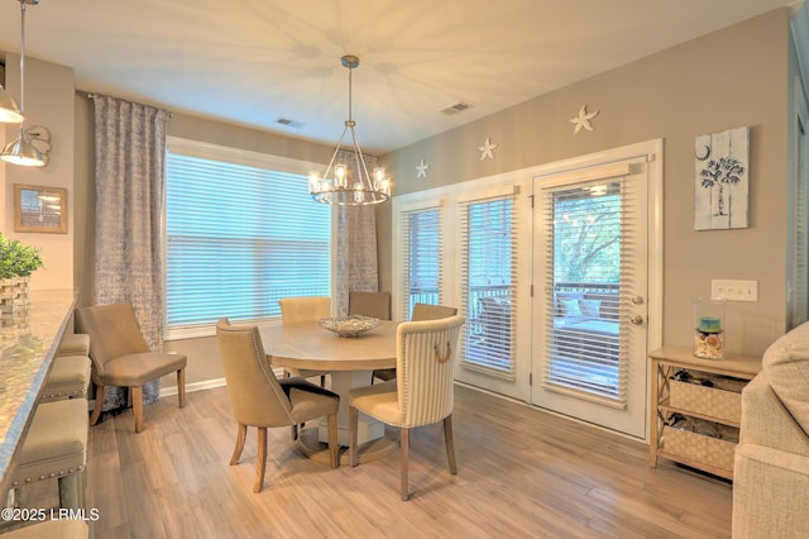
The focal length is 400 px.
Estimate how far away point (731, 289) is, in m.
2.430
